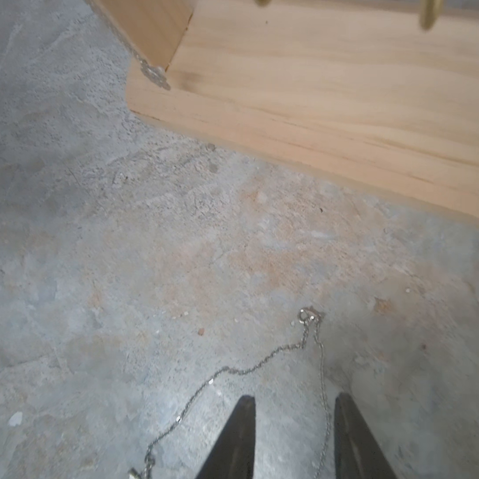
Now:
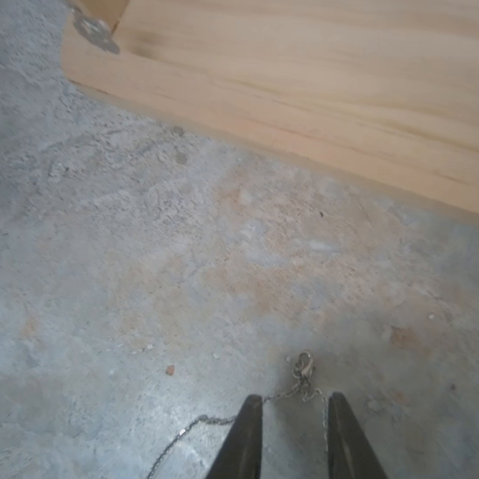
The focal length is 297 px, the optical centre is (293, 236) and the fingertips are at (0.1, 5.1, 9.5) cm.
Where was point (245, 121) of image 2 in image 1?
[262, 138]
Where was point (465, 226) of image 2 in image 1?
[436, 218]
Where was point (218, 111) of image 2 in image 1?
[242, 131]
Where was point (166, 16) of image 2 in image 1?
[205, 60]
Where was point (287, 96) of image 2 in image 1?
[294, 118]
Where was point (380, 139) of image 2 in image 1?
[366, 149]
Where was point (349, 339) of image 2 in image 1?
[341, 308]
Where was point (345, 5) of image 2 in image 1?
[340, 47]
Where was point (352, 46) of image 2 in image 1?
[345, 78]
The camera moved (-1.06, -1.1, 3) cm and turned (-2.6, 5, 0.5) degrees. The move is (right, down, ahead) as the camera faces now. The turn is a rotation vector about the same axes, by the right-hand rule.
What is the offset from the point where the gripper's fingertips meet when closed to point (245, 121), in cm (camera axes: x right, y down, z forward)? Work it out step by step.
Same point in image 1: (262, 138)
Lens distortion: small
Without the rotation = (262, 138) rotated by (2.6, -5, -0.5) degrees = (234, 122)
Disparity in x = 234 - 245 = -11 px
Pixels from centre = 234 - 293 = -59 px
Depth = (focal length * move right - pixels from centre * move ahead) / disparity = (297 * (-1.06) - (-59) * 3) / (-11) = (-314.82 - (-177)) / (-11) = -137.82 / (-11) = 12.5 cm
Right of the camera ~ -2.0 cm
Down from the camera ~ -4.5 cm
From the fingertips = (right, down, depth) - fingertips = (-2.0, -4.5, 12.5) - (0.1, 5.1, 9.5) = (-2.1, -9.6, 3.0) cm
Between the fingers? no
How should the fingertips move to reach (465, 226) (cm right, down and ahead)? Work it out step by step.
Same point in image 1: (436, 218)
Lens distortion: small
Without the rotation = (436, 218) rotated by (2.6, -5, -0.5) degrees = (406, 204)
Disparity in x = 406 - 465 = -59 px
Pixels from centre = 406 - 293 = 113 px
Depth = (focal length * move right - pixels from centre * move ahead) / disparity = (297 * (-1.06) - 113 * 3) / (-59) = (-314.82 - 339) / (-59) = -653.82 / (-59) = 11.1 cm
Right of the camera = (x - centre x) * depth / focal length = (465 - 293) * 11.1 / 297 = 6.4 cm
Down from the camera = (y - centre y) * depth / focal length = (226 - 236) * 11.1 / 297 = -0.4 cm
From the fingertips = (right, down, depth) - fingertips = (6.4, -0.4, 11.1) - (0.1, 5.1, 9.5) = (6.3, -5.5, 1.6) cm
Between the fingers? no
